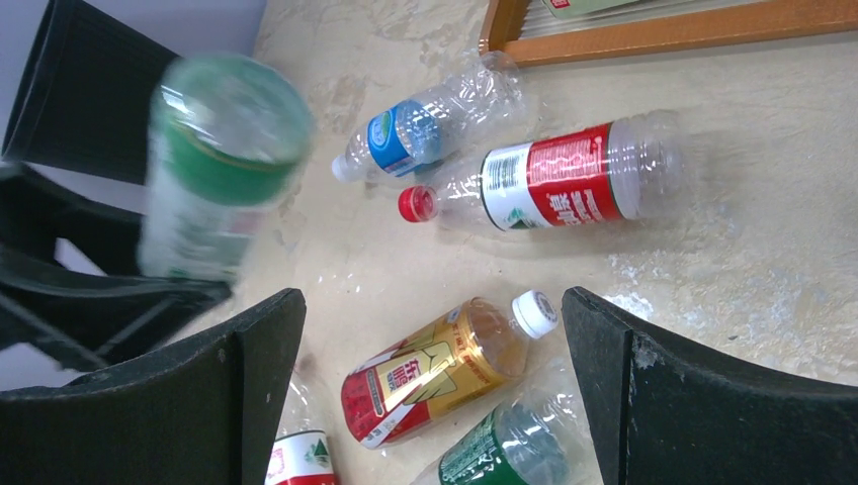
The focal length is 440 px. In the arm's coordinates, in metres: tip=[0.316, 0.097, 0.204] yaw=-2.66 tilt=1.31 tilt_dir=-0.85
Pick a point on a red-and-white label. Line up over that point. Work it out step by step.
Red-and-white label: pixel (546, 181)
Going straight down, the gripper lands at: (625, 341)
Error right in the image ≈ -0.014 m
Error up in the image ≈ 0.096 m
Image right, in the arm's axes = (cos(yaw), sin(yaw)) = (cos(-2.66), sin(-2.66)) = (-0.886, -0.463)
Image up, in the arm's axes = (-sin(yaw), cos(yaw)) = (0.463, -0.886)
Move = error right × image right + error up × image up = -0.014 × (-0.886, -0.463) + 0.096 × (0.463, -0.886) = (0.057, -0.079) m
New position = tip + move = (0.316, 0.097) + (0.057, -0.079) = (0.373, 0.018) m
Distance to move = √(0.057² + (-0.079)²) = 0.097 m
Lined up before the move (within 0.02 m)? 0.097 ≥ 0.02, so no
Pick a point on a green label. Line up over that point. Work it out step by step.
Green label: pixel (472, 465)
Going straight down, the gripper lands at: (625, 341)
Error right in the image ≈ -0.082 m
Error up in the image ≈ -0.075 m
Image right, in the arm's axes = (cos(yaw), sin(yaw)) = (cos(-2.66), sin(-2.66)) = (-0.886, -0.463)
Image up, in the arm's axes = (-sin(yaw), cos(yaw)) = (0.463, -0.886)
Move = error right × image right + error up × image up = -0.082 × (-0.886, -0.463) + (-0.075) × (0.463, -0.886) = (0.038, 0.104) m
New position = tip + move = (0.316, 0.097) + (0.038, 0.104) = (0.354, 0.201) m
Distance to move = √(0.038² + 0.104²) = 0.111 m
Lined up before the move (within 0.02 m)? 0.111 ≥ 0.02, so no
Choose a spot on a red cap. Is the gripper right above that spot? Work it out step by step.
Red cap: pixel (418, 196)
Going straight down, the gripper lands at: (625, 341)
Error right in the image ≈ -0.140 m
Error up in the image ≈ 0.130 m
Image right, in the arm's axes = (cos(yaw), sin(yaw)) = (cos(-2.66), sin(-2.66)) = (-0.886, -0.463)
Image up, in the arm's axes = (-sin(yaw), cos(yaw)) = (0.463, -0.886)
Move = error right × image right + error up × image up = -0.140 × (-0.886, -0.463) + 0.130 × (0.463, -0.886) = (0.184, -0.050) m
New position = tip + move = (0.316, 0.097) + (0.184, -0.050) = (0.500, 0.047) m
Distance to move = √(0.184² + (-0.050)²) = 0.191 m
Lined up (within 0.02 m)? 0.191 ≥ 0.02, so no
